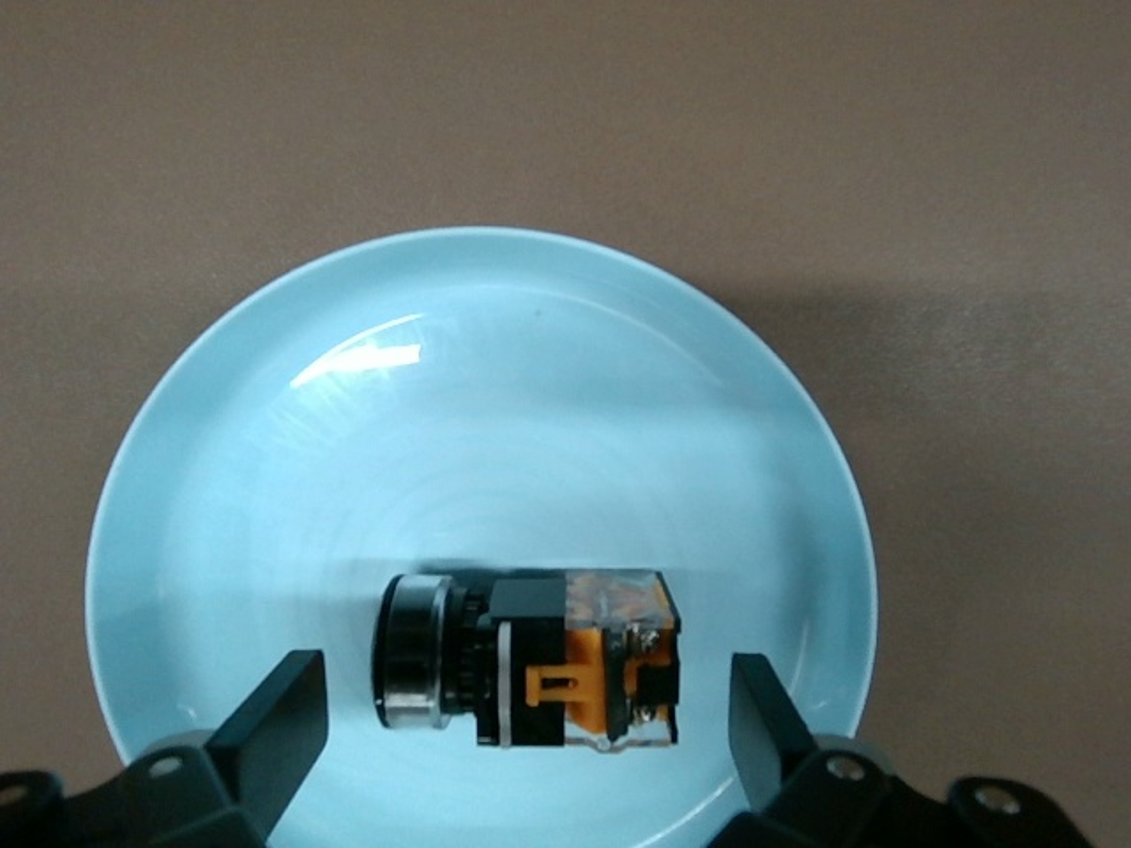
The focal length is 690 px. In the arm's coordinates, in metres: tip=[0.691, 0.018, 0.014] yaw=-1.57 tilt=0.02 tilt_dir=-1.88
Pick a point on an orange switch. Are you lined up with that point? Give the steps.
Orange switch: pixel (532, 675)
Going straight down, the gripper lands at: (528, 690)
Gap right in the picture ~ 0.003 m
Gap up in the picture ~ 0.012 m
Picture right, in the arm's axes = (cos(yaw), sin(yaw)) = (cos(-1.57), sin(-1.57)) = (0.001, -1.000)
Picture up, in the arm's axes = (-sin(yaw), cos(yaw)) = (1.000, 0.001)
Move = gap right * picture right + gap up * picture up = 0.003 * (0.001, -1.000) + 0.012 * (1.000, 0.001) = (0.012, -0.003) m
Goal = tip + move = (0.691, 0.018) + (0.012, -0.003) = (0.703, 0.015) m
Distance to move = sqrt(0.012**2 + (-0.003)**2) = 0.012 m
Lined up (within 0.02 m)? 0.012 < 0.02, so yes
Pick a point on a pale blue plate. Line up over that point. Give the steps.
Pale blue plate: pixel (267, 460)
Going straight down, the gripper lands at: (528, 690)
Gap right in the picture ~ -0.063 m
Gap up in the picture ~ 0.055 m
Picture right, in the arm's axes = (cos(yaw), sin(yaw)) = (cos(-1.57), sin(-1.57)) = (0.001, -1.000)
Picture up, in the arm's axes = (-sin(yaw), cos(yaw)) = (1.000, 0.001)
Move = gap right * picture right + gap up * picture up = -0.063 * (0.001, -1.000) + 0.055 * (1.000, 0.001) = (0.055, 0.063) m
Goal = tip + move = (0.691, 0.018) + (0.055, 0.063) = (0.746, 0.081) m
Distance to move = sqrt(0.055**2 + 0.063**2) = 0.084 m
Lined up already (within 0.02 m)? 0.084 >= 0.02, so no
